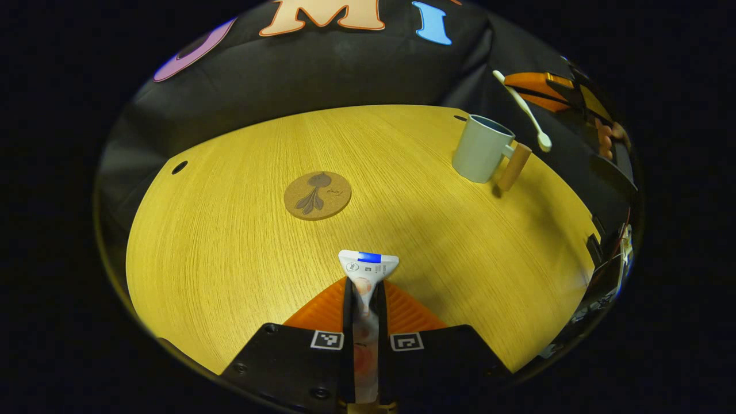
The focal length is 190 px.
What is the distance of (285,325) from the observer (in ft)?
0.212

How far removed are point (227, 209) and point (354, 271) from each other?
0.189m

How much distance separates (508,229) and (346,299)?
217mm

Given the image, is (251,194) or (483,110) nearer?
(251,194)

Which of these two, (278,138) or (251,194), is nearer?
(251,194)

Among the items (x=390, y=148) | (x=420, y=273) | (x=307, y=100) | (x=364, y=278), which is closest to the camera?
(x=364, y=278)

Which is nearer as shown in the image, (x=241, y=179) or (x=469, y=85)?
(x=241, y=179)

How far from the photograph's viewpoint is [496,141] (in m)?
0.173

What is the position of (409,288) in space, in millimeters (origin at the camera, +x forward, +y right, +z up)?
(144, 36, -78)

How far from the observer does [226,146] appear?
1.001 ft

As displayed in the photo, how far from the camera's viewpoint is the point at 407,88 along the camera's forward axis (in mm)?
473

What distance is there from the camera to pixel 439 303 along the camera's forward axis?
0.438ft

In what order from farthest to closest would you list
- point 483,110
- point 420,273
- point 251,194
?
point 483,110 → point 251,194 → point 420,273

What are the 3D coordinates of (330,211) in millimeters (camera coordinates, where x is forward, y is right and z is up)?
(196, -41, -2)

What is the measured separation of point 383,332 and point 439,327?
1.17 inches

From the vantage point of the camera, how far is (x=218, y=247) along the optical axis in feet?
0.501

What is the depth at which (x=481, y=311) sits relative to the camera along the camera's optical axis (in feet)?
0.407

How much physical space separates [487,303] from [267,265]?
21.8 cm

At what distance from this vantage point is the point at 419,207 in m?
0.209

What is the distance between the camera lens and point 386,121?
394 mm

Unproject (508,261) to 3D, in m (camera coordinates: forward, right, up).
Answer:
(0.158, 0.160, -0.068)

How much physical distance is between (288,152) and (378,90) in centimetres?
38.2

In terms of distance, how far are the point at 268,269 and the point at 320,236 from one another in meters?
0.066
